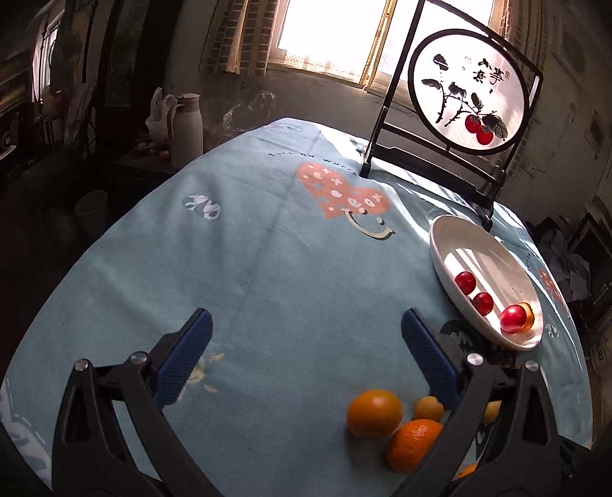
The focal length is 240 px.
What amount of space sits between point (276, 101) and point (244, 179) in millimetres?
911

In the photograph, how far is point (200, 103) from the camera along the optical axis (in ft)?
3.446

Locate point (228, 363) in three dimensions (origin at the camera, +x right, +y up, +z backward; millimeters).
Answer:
(-56, -87, -146)

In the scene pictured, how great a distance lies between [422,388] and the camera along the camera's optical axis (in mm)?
158

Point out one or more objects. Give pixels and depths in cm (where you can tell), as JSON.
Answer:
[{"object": "pale jug", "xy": [187, 130], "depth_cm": 73.2}, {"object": "plate", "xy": [440, 260], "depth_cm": 24.0}, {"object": "tangerine", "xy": [415, 445]}, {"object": "black-framed round painted screen", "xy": [467, 107], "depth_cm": 36.4}]

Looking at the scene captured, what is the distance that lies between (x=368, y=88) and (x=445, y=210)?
779 millimetres

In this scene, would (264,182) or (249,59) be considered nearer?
(264,182)

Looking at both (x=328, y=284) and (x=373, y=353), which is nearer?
(x=373, y=353)

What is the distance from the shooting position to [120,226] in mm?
193

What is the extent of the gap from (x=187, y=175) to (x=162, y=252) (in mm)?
137

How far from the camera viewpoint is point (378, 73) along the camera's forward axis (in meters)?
0.821

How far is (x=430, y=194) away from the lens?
0.477 metres

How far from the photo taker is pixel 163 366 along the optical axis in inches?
2.43

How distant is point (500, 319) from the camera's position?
0.225 meters

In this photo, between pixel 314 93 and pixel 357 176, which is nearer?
pixel 357 176

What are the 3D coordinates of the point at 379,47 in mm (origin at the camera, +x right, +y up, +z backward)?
(322, 852, -728)

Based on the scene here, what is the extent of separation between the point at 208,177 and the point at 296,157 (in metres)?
0.170

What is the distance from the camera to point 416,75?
37.7 centimetres
